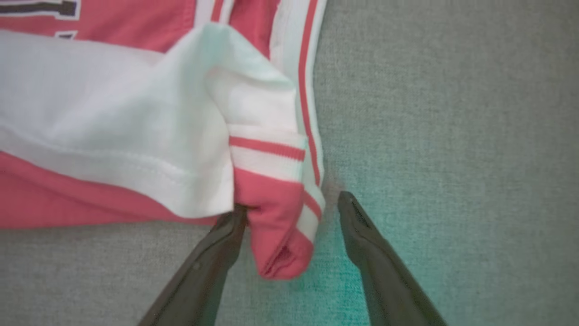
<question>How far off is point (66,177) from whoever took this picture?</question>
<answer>Around 8.1 centimetres.</answer>
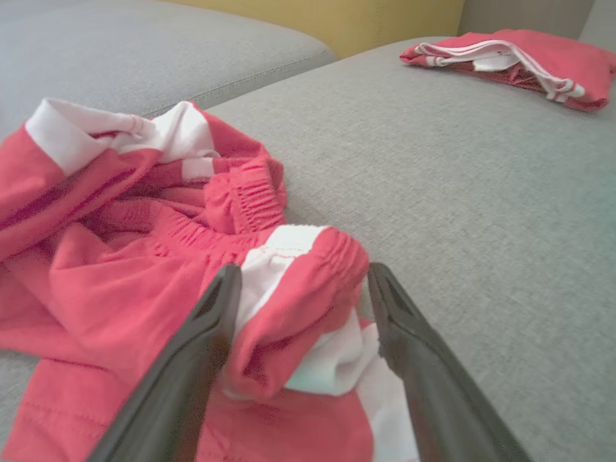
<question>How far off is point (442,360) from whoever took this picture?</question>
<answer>Around 7.0 centimetres.</answer>
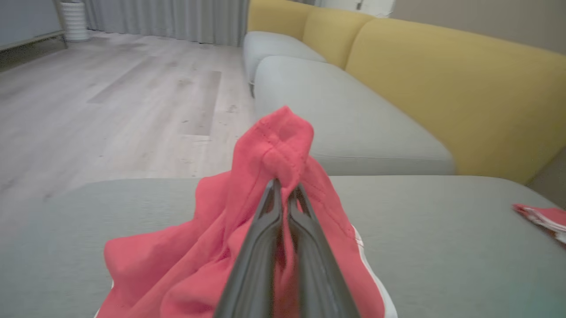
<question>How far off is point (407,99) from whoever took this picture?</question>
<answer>Around 96.7 centimetres.</answer>
